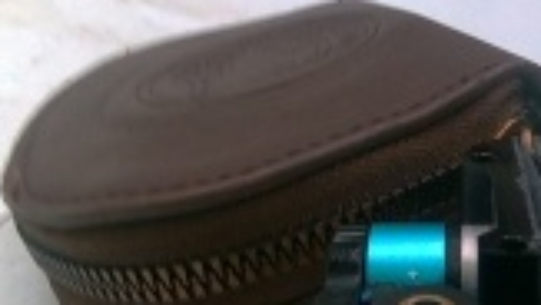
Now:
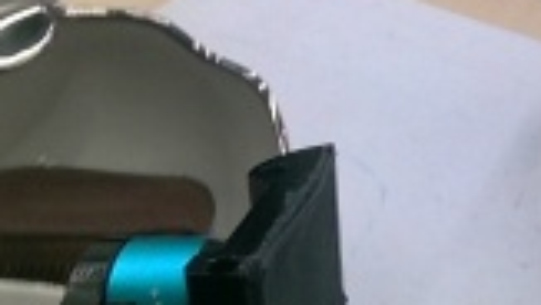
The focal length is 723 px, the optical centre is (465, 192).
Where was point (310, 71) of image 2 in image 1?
out of view
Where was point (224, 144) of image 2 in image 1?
out of view
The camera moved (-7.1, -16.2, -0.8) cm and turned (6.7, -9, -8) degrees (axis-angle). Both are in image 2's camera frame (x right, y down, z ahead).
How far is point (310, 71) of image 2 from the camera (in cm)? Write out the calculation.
Same point in image 1: out of view, so can't triangulate
Estimated depth ≈ 45.0 cm
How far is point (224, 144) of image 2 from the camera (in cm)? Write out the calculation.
Same point in image 1: out of view, so can't triangulate
Estimated depth ≈ 28.7 cm
